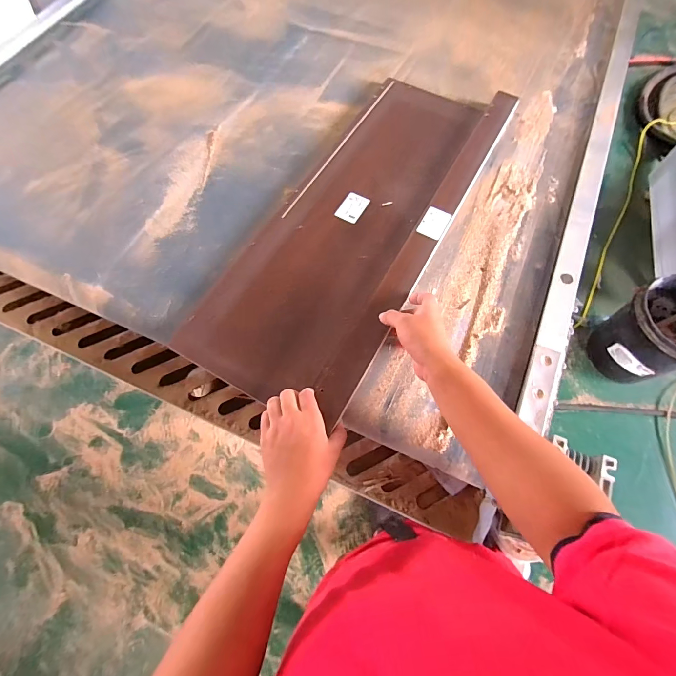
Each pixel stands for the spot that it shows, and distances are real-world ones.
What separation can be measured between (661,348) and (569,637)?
1.40 m

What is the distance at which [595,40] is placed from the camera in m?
0.85

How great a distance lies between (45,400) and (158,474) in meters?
0.60

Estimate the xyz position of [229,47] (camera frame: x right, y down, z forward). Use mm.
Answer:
(-258, -703, 875)

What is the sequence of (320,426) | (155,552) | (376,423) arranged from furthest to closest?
(155,552), (376,423), (320,426)

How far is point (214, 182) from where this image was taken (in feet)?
2.34

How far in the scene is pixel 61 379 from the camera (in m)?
1.61

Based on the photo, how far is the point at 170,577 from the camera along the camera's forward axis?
4.331ft

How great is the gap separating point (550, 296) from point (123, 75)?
102.2 cm

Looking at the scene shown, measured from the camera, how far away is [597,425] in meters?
1.45

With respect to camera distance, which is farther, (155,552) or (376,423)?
(155,552)

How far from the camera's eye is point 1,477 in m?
1.49

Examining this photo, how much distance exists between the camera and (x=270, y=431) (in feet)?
1.46

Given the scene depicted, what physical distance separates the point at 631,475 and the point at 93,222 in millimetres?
1996

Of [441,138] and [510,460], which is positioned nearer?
[510,460]

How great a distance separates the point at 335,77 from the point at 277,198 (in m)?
0.38

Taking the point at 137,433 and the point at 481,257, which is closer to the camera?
the point at 481,257

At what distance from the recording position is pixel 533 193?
661 millimetres

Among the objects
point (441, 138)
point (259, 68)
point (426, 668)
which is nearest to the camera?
point (426, 668)

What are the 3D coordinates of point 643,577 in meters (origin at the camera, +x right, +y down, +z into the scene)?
(0.222, 0.173, 0.244)

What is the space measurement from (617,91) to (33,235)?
4.071 ft

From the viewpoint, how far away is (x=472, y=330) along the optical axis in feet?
1.83

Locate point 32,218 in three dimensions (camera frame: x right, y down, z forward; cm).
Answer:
(-55.6, -22.0, 69.3)
